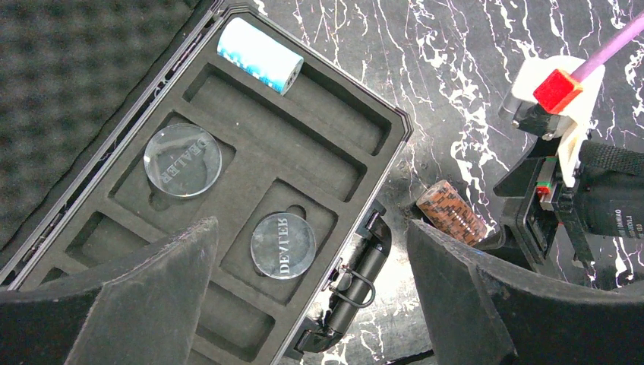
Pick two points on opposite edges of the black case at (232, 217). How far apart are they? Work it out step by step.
Actual span ≈ 21.7 cm
Opposite edges: (111, 134), (325, 281)
Apparent span = sqrt((325 - 111)^2 + (281 - 134)^2) = 260 px
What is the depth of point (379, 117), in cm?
32.0
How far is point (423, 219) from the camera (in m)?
0.36
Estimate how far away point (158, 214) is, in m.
0.28
